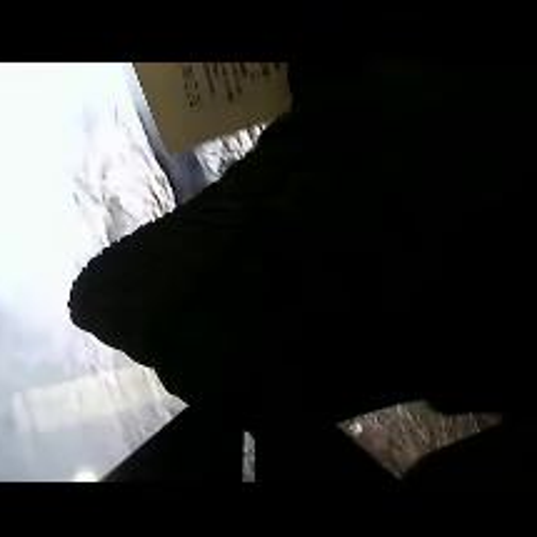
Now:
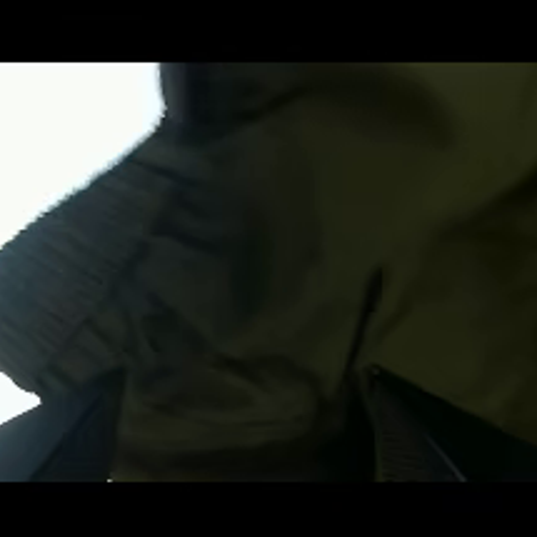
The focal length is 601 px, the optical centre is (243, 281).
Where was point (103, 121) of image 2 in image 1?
[96, 391]
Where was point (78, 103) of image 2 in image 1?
[69, 384]
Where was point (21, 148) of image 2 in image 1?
[28, 441]
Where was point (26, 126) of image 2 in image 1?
[28, 420]
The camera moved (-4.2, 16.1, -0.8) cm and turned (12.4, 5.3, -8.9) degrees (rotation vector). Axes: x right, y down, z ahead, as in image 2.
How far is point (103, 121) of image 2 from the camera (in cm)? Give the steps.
Match in image 1: (96, 391)
Lens distortion: small
Without the rotation = (96, 391) rotated by (-12.4, -5.3, 8.9) degrees = (-4, 507)
Disparity in y = 507 - 121 = 386 px
Pixels from centre = 507 - 281 = 226 px
Depth = (focal length × move down - pixels from centre × move ahead) / disparity = (601 × 16.1 - 226 × (-0.8)) / 386 = (9676.1 - (-180.8)) / 386 = 9856.9 / 386 = 25.5 cm
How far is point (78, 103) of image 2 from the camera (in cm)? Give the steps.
Match in image 1: (69, 384)
Lens distortion: small
Without the rotation = (69, 384) rotated by (-12.4, -5.3, 8.9) degrees = (-32, 495)
Disparity in y = 495 - 103 = 392 px
Pixels from centre = 495 - 281 = 214 px
Depth = (focal length × move down - pixels from centre × move ahead) / disparity = (601 × 16.1 - 214 × (-0.8)) / 392 = (9676.1 - (-171.2)) / 392 = 9847.3 / 392 = 25.1 cm
